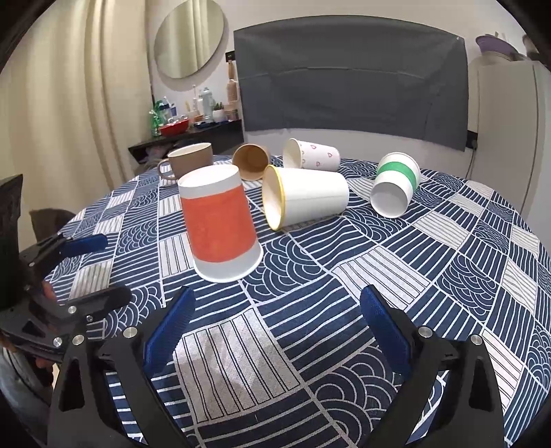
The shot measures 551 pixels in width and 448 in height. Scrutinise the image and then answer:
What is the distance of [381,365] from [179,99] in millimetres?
1451

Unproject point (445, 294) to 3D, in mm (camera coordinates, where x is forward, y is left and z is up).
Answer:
(143, -159, -61)

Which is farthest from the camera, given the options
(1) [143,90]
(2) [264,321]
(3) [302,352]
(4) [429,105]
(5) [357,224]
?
(1) [143,90]

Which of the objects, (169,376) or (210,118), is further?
(210,118)

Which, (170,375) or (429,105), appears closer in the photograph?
(170,375)

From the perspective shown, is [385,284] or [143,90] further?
[143,90]

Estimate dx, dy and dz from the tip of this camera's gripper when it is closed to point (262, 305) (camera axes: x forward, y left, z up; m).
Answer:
(0.034, 0.011, -0.025)

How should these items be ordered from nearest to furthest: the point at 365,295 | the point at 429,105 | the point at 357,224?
the point at 365,295 < the point at 357,224 < the point at 429,105

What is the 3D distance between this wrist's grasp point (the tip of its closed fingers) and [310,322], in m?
0.046

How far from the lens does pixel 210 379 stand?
11.1cm

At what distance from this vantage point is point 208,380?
0.110m

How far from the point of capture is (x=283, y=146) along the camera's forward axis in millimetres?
1041

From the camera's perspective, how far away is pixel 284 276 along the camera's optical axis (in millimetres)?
190

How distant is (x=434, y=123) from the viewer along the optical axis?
0.679 metres

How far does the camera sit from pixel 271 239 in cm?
23.8

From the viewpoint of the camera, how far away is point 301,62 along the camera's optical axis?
76.0 cm

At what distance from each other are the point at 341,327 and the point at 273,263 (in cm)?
9.0

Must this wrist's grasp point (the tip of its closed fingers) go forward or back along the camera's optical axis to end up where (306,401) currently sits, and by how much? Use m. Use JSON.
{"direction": "back", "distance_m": 0.033}

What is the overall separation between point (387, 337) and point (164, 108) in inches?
57.76

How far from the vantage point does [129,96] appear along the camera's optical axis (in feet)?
2.848

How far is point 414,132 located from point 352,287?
953mm

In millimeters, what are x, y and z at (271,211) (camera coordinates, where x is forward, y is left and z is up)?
(268, 5, 23)

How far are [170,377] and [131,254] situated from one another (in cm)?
18.2

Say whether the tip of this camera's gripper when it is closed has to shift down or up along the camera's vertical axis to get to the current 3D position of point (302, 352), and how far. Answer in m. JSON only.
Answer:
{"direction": "down", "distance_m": 0.048}

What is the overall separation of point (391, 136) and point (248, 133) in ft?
2.430

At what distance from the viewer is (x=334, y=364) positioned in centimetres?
11.6

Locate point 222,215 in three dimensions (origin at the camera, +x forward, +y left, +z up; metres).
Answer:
(0.163, 0.041, 0.010)
